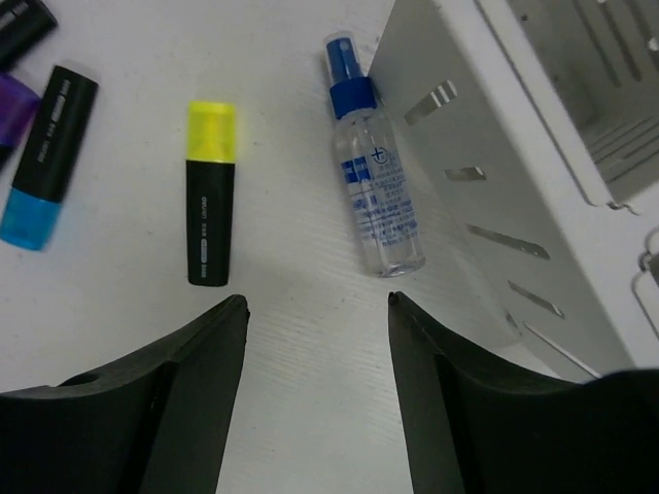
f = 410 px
(1) If someone pokes the left side of the yellow-capped highlighter at (211, 126) from the camera's perspective, does it slide closer or farther with respect to the purple-capped highlighter at (19, 102)?
Solution: farther
(2) If the yellow-capped highlighter at (211, 126) were stacked directly on top of the purple-capped highlighter at (19, 102), which way would the yellow-capped highlighter at (211, 126) have to shift sideways in the image: right or left?
Solution: left
